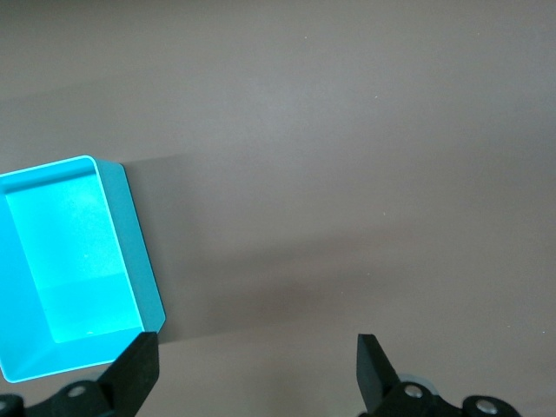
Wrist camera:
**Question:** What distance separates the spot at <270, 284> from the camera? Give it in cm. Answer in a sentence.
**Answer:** Measured from the camera, the spot at <270, 284> is 61.2cm away.

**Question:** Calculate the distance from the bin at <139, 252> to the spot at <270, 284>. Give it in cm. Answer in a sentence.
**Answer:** The bin at <139, 252> and the spot at <270, 284> sit about 23.5cm from each other.

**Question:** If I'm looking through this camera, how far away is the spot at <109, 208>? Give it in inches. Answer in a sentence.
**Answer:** From the viewpoint of this photo, the spot at <109, 208> is 19.7in away.

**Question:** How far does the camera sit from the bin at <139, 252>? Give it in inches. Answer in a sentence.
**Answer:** The bin at <139, 252> is at a depth of 22.6in.

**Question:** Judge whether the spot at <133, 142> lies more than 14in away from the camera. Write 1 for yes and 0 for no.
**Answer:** 1

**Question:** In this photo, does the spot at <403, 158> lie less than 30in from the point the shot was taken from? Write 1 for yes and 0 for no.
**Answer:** 1

